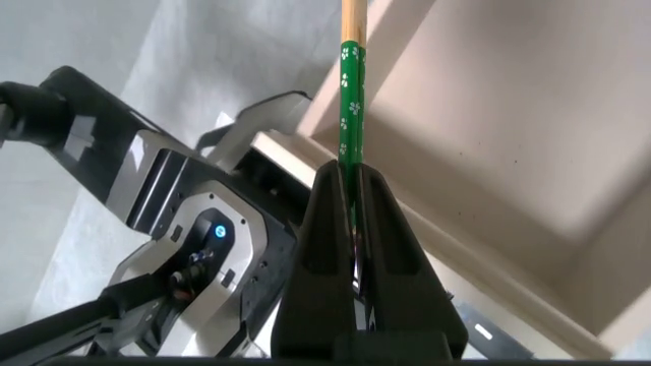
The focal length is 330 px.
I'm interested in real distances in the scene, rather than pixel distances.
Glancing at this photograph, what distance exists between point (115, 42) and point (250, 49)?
0.455m

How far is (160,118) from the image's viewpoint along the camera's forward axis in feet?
3.622

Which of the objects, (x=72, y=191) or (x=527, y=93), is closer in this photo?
(x=527, y=93)

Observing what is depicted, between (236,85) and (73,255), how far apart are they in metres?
1.062

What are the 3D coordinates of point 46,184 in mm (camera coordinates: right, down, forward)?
(-985, 8, 1176)

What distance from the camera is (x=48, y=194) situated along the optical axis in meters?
1.207

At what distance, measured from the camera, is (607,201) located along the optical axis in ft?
1.316

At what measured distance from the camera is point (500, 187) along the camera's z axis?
0.447 metres

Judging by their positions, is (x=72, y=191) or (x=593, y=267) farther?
(x=72, y=191)

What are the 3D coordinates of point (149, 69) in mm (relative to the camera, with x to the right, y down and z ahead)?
(-575, -370, 1090)

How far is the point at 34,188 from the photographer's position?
1.155 meters

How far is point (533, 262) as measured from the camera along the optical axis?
43.8 centimetres

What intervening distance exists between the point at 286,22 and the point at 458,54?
1.894 feet

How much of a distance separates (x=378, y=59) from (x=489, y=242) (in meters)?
0.287

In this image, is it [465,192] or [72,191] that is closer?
[465,192]

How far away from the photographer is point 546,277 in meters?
0.420

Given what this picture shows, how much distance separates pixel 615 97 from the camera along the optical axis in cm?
39.2

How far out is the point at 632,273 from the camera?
30.3 centimetres

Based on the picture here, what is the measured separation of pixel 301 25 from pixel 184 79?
418 millimetres

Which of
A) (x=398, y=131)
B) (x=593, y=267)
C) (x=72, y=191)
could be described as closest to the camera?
(x=593, y=267)

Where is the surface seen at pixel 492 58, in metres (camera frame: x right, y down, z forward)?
(0.221, -0.163, 0.436)

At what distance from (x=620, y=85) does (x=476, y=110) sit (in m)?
0.155

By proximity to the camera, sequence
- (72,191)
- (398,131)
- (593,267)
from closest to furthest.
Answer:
1. (593,267)
2. (398,131)
3. (72,191)
